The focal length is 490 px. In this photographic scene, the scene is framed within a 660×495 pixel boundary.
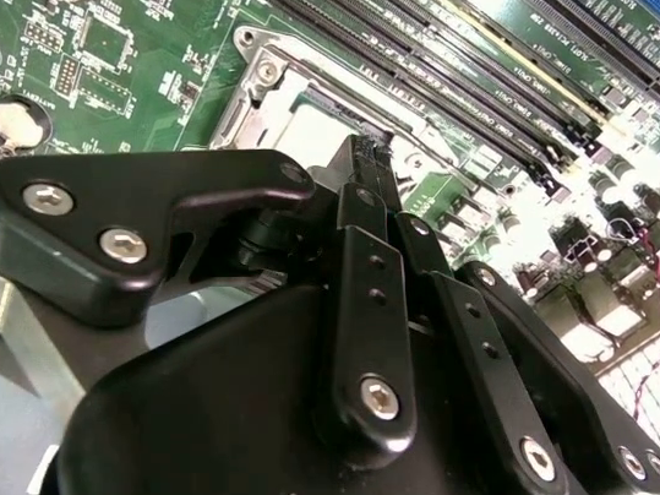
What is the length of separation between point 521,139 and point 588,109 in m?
0.03

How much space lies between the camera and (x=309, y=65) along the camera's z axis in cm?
18.6

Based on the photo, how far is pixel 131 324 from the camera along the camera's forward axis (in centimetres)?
7.6

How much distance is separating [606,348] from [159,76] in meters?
0.23

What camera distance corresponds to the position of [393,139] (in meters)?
0.20

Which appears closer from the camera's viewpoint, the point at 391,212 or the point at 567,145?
the point at 391,212

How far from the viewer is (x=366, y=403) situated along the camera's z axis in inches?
2.62

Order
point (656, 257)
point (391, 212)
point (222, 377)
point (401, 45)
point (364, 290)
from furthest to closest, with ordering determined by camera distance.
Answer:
point (656, 257), point (401, 45), point (391, 212), point (364, 290), point (222, 377)

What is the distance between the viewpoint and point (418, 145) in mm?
202

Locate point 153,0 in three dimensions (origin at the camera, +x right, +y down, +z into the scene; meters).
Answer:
(-0.064, -0.090, 0.176)

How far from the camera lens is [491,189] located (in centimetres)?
21.5

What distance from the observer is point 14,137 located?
0.664 ft

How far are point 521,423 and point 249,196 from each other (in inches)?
2.65

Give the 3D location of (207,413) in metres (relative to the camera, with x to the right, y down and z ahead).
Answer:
(-0.016, 0.022, 0.062)

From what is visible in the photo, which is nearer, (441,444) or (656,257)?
(441,444)

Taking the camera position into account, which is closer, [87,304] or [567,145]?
[87,304]

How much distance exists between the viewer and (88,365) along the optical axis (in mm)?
68

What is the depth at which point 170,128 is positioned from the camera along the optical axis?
0.672 ft

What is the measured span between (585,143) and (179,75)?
161mm

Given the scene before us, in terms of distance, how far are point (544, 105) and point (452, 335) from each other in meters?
0.14

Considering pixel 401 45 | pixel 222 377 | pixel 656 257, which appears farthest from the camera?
pixel 656 257

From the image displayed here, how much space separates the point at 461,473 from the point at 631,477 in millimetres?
36

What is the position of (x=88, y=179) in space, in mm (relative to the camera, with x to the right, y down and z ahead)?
(-41, -11, 81)
